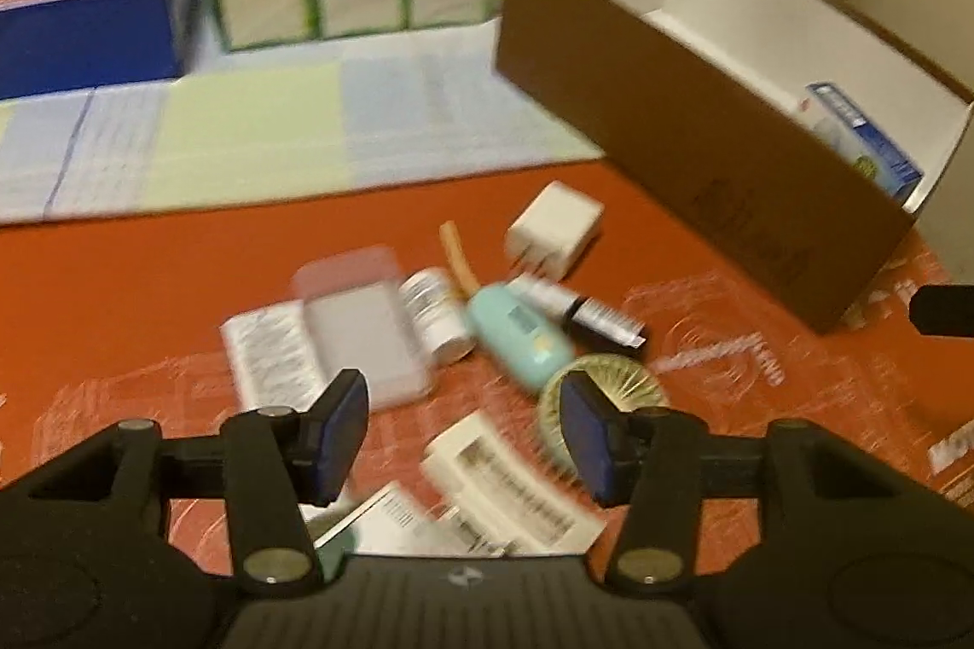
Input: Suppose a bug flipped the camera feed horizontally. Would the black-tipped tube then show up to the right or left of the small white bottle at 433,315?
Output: Left
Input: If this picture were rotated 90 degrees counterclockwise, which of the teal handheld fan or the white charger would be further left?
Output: The white charger
